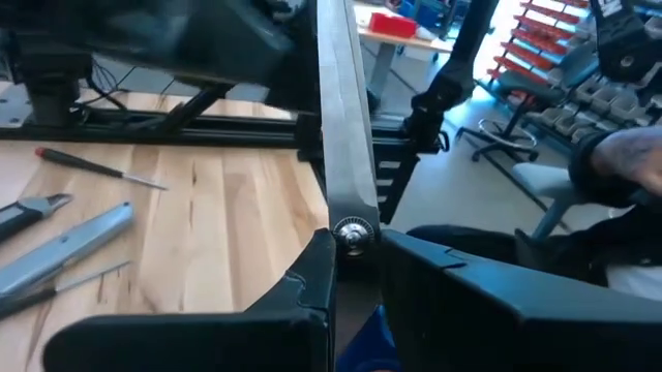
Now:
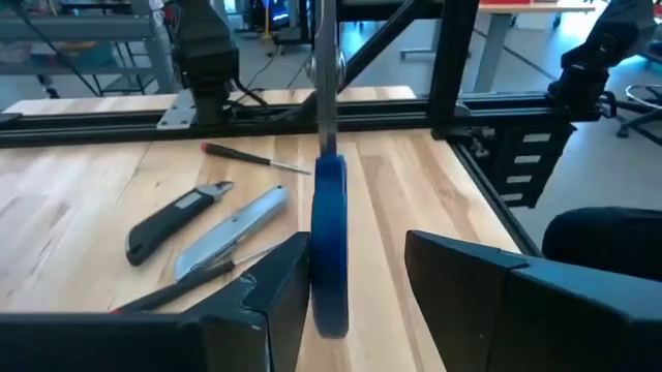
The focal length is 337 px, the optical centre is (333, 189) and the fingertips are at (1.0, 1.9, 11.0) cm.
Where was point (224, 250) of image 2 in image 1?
[44, 276]
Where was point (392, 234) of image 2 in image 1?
[241, 255]
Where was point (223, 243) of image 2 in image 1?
[43, 267]
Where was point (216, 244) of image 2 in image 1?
[34, 269]
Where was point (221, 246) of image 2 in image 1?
[40, 271]
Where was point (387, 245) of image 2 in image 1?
[234, 267]
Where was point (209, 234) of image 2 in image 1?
[26, 256]
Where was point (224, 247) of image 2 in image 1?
[44, 272]
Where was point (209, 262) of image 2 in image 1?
[20, 291]
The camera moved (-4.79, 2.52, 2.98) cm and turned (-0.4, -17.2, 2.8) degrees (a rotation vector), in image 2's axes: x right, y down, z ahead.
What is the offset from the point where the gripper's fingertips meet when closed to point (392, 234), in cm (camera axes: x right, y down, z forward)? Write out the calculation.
In image 1: (241, 255)
Lens distortion: small
With the camera's turn undone = (241, 255) rotated by (0.4, 17.2, -2.8) degrees = (348, 252)
Shift in x = 348 - 392 = -44 px
Pixels from centre = 348 - 333 = 15 px
Depth = (focal length * move right - pixels from centre * move ahead) / shift = (337 * (-4.79) - 15 * 2.98) / (-44) = (-1614.23 - 44.7) / (-44) = -1658.93 / (-44) = 37.7 cm
Right of the camera = (x - centre x) * depth / focal length = (392 - 333) * 37.7 / 337 = 6.6 cm
Down from the camera = (y - centre y) * depth / focal length = (234 - 189) * 37.7 / 337 = 5.0 cm
Offset = (right, down, depth) - fingertips = (6.6, 5.0, 37.7) - (1.0, 1.9, 11.0) = (5.6, 3.1, 26.7) cm
If I closed now, would that point be between the fingertips? no
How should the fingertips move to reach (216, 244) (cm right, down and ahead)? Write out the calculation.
In image 1: (34, 269)
Lens distortion: small, but the parallax is too slight for a reliable depth
Depth by eye ≈ 33.2 cm
Right of the camera = (x - centre x) * depth / focal length = (216 - 333) * 33.2 / 337 = -11.5 cm
Down from the camera = (y - centre y) * depth / focal length = (244 - 189) * 33.2 / 337 = 5.4 cm
Offset = (right, down, depth) - fingertips = (-11.5, 5.4, 33.2) - (1.0, 1.9, 11.0) = (-12.5, 3.5, 22.2) cm
If I closed now, would that point be between the fingertips? no
